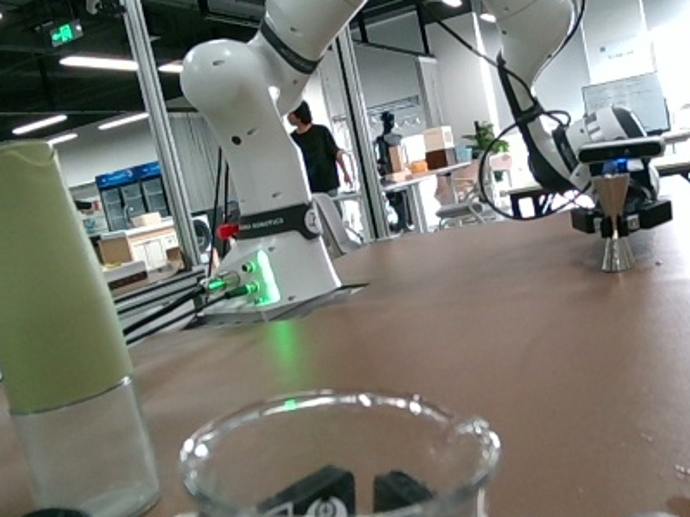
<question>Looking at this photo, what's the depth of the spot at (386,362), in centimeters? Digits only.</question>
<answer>63.8</answer>
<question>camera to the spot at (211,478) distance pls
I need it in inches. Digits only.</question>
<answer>4.9</answer>
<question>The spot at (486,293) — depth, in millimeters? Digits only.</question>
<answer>836</answer>
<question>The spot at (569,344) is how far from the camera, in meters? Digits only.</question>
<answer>0.563</answer>
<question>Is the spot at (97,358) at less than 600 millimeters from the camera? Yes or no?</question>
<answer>Yes.</answer>
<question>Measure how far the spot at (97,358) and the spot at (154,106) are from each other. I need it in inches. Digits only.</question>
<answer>66.5</answer>
